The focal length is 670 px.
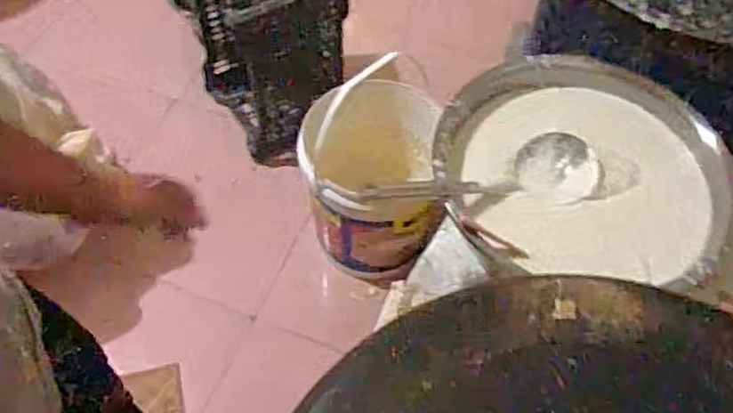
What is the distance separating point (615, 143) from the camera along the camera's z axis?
0.90 meters

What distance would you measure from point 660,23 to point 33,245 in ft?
4.12

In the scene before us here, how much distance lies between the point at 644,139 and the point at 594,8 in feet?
0.73

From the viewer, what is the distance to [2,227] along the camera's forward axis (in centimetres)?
134.8

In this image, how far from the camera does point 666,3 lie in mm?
942

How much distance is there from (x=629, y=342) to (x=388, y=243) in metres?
0.91

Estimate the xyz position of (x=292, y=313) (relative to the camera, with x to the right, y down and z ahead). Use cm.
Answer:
(-16.3, 23.6, 147.2)

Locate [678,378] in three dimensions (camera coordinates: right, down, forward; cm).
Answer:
(23.8, 13.1, 51.0)

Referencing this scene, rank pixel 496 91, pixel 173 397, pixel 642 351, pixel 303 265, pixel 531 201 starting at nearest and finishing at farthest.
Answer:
pixel 642 351 → pixel 531 201 → pixel 496 91 → pixel 173 397 → pixel 303 265

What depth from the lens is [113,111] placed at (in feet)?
6.27

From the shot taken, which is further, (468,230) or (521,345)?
(468,230)

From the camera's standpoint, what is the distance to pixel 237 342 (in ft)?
4.70

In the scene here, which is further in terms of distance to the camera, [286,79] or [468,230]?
[286,79]

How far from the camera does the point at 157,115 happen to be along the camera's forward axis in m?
1.89

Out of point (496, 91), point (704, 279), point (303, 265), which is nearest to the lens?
point (704, 279)

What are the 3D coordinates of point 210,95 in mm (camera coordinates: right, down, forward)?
(-434, -308, 1862)

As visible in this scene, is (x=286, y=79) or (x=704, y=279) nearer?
(x=704, y=279)

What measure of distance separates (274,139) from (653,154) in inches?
42.27

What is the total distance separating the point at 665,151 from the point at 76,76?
164.0 cm

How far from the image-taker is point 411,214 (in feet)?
4.37

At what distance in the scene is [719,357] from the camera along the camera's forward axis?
1.732 ft

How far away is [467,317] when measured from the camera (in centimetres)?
57.2

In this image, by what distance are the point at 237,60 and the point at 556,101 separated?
108.5 cm
